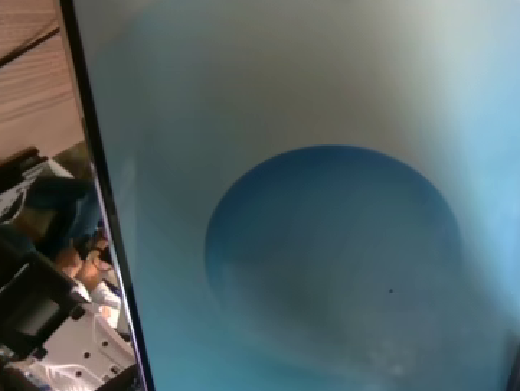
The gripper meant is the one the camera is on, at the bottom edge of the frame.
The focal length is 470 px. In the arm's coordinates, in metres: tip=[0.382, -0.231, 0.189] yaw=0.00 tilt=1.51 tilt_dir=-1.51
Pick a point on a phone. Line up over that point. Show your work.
Phone: at (342, 108)
Where the gripper would land: (323, 385)
Error right in the picture ~ 0.042 m
Error up in the picture ~ 0.009 m
Picture right, in the arm's axes = (cos(yaw), sin(yaw)) = (cos(0.00), sin(0.00)) = (1.000, 0.000)
Picture up, in the arm's axes = (-sin(yaw), cos(yaw)) = (0.000, 1.000)
Move = error right * picture right + error up * picture up = 0.042 * (1.000, 0.000) + 0.009 * (0.000, 1.000) = (0.042, 0.009) m
New position = tip + move = (0.382, -0.231) + (0.042, 0.009) = (0.424, -0.222) m
Length of the move = sqrt(0.042**2 + 0.009**2) = 0.043 m
Lined up already (within 0.02 m)? 0.043 >= 0.02, so no
